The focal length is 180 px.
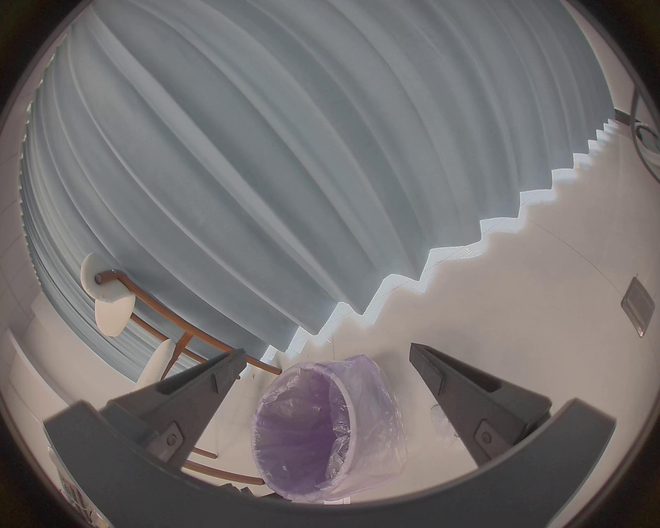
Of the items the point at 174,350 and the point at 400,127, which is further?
the point at 174,350

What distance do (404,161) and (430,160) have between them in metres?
0.065

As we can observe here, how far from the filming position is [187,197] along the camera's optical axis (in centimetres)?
36.8

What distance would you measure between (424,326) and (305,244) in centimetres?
38.1

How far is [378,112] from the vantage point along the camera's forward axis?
295mm

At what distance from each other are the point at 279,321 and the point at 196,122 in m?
0.674

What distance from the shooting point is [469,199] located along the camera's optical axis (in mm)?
406

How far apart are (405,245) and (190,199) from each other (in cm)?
58.7

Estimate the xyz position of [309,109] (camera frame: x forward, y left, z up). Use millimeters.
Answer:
(290, 41, 313)

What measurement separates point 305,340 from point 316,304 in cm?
19.6

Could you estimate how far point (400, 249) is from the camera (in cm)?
47.5

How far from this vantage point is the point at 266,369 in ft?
2.050

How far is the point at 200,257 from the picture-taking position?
1.626 ft

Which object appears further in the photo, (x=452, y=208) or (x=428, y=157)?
(x=452, y=208)

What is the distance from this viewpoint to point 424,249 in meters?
0.513

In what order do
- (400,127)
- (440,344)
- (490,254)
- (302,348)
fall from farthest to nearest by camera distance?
1. (302,348)
2. (490,254)
3. (440,344)
4. (400,127)

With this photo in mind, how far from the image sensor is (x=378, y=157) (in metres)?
0.358

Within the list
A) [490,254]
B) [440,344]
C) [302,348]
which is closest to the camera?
[440,344]

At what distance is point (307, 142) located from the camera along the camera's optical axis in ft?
1.170

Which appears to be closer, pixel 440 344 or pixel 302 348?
pixel 440 344

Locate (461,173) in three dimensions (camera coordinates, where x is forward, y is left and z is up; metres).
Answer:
(0.365, -0.342, 0.237)

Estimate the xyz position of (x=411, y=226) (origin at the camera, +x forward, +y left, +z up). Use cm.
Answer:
(46.1, -22.5, 10.4)

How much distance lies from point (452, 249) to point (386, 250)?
22.4 centimetres
